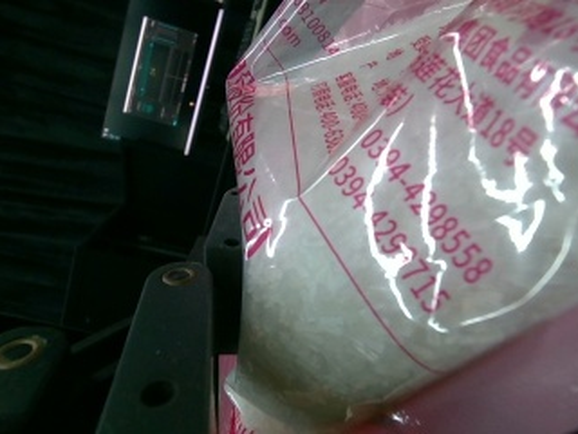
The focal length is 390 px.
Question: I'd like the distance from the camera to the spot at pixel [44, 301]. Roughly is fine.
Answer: approx. 1.9 meters

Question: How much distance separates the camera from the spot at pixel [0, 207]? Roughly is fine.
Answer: approx. 1.8 meters

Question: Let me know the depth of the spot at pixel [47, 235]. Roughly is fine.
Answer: approx. 1.8 meters

